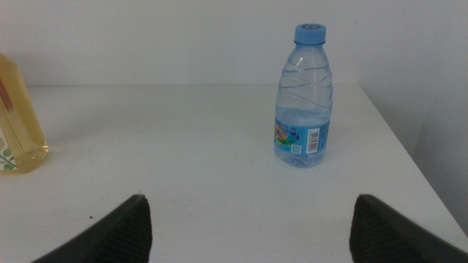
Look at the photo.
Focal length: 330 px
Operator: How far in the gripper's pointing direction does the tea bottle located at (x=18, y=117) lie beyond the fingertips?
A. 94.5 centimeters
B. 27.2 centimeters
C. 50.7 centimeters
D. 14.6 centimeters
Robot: B
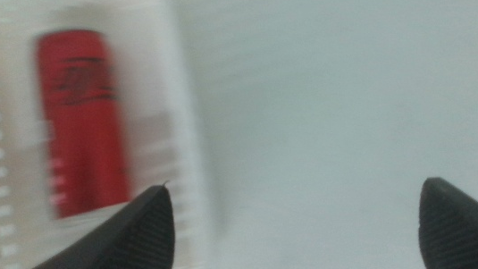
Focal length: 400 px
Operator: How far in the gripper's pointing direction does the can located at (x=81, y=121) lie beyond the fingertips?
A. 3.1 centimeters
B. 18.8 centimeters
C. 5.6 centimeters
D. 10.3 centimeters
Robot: B
